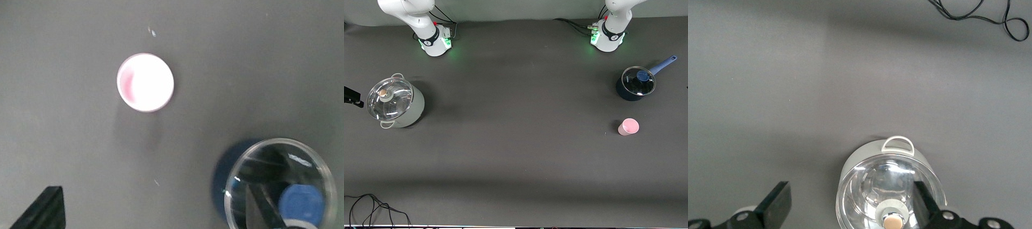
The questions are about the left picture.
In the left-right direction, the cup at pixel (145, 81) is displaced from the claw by 33 mm to the left.
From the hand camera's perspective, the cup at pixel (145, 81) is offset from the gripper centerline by 44 mm up.
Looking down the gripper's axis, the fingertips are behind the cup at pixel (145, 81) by 283 mm.
